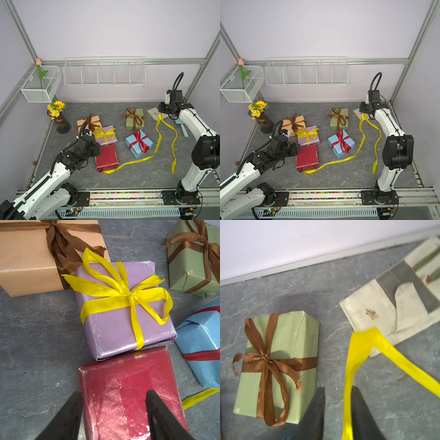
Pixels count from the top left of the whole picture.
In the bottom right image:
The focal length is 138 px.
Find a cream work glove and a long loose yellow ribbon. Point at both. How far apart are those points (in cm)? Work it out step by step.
Cream work glove: at (404, 300), depth ≈ 27.3 cm
Long loose yellow ribbon: at (404, 364), depth ≈ 25.1 cm
Offset in the image plane ≈ 11.2 cm
Depth offset = 27.3 - 25.1 = 2.2 cm
Straight-line distance = sqrt(offset in the image plane^2 + depth offset^2) = sqrt(11.2^2 + 2.2^2) = 11.4 cm
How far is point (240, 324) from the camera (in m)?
0.379
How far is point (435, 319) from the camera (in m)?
0.251
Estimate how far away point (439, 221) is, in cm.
30.3
